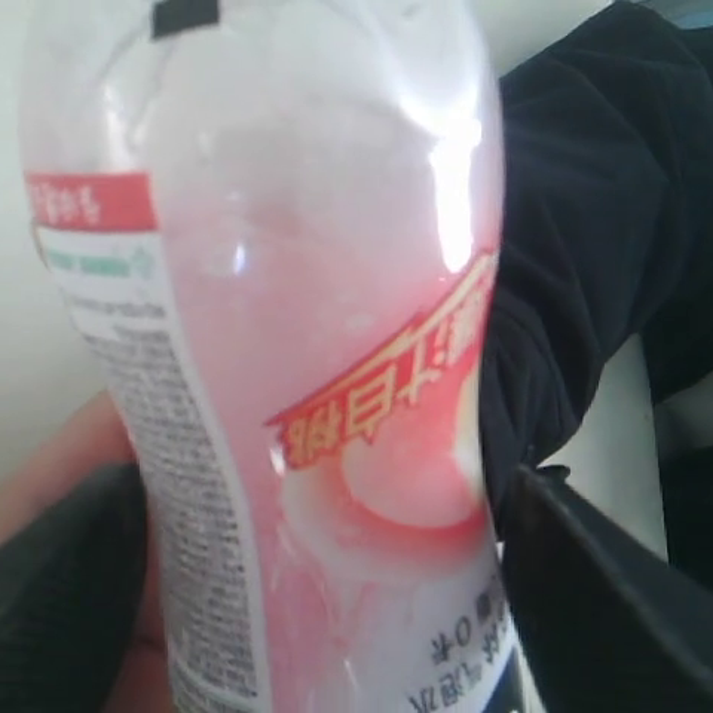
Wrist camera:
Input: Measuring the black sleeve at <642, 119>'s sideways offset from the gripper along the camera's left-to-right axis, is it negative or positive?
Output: Positive.
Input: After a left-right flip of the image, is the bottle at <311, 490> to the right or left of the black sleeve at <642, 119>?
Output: Right.
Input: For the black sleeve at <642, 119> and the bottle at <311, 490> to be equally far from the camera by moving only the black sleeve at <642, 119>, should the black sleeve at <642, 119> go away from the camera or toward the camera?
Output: Toward the camera.
